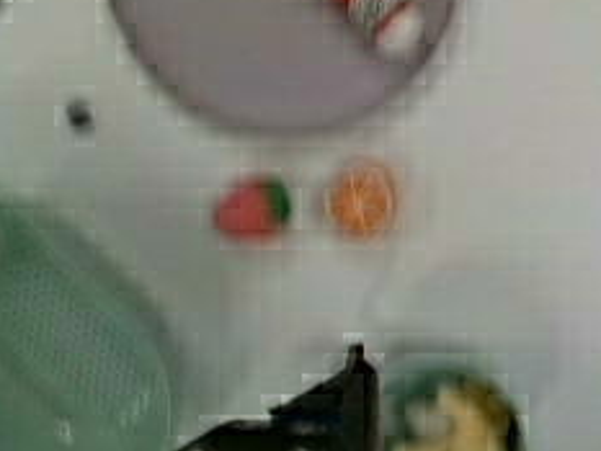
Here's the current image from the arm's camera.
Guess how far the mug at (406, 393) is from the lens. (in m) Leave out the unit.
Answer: 0.558
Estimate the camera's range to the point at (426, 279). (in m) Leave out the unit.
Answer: 0.573
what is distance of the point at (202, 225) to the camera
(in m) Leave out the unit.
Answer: 0.589
